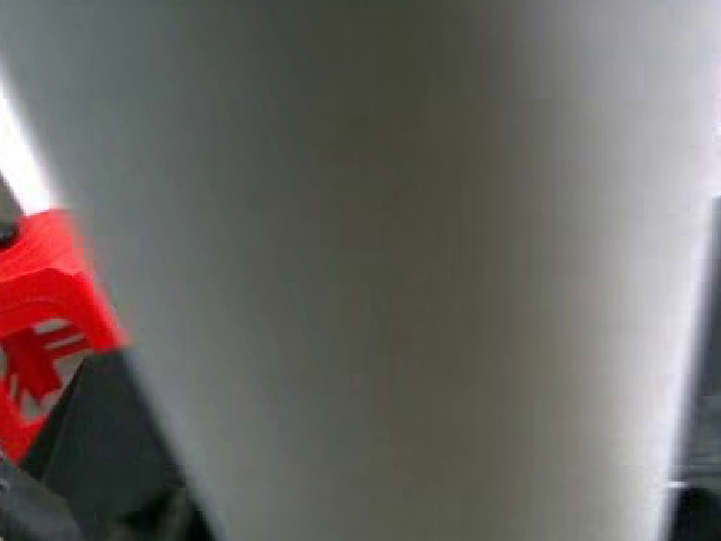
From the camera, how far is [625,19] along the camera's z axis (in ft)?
0.12

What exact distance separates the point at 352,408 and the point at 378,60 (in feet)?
0.09

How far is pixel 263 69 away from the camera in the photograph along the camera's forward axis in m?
0.04

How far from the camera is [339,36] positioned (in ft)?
0.12

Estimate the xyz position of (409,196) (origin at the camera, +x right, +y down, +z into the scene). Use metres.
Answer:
(0.003, -0.005, 0.040)

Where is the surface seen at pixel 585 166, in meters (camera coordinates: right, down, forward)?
(0.015, -0.007, 0.039)

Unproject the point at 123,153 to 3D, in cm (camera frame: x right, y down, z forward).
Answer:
(-2.0, -1.0, 5.0)

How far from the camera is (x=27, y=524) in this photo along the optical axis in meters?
0.17

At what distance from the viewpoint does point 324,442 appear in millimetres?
52

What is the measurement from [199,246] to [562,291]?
2.8cm

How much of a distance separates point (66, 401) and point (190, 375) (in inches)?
13.07

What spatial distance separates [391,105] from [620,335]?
0.03 m

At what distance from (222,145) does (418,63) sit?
1.4 cm

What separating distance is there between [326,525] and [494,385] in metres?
0.03

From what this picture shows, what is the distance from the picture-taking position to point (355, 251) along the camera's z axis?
4.3 centimetres

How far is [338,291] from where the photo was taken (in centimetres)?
4.4

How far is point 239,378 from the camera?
51mm

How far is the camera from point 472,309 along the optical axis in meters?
0.04
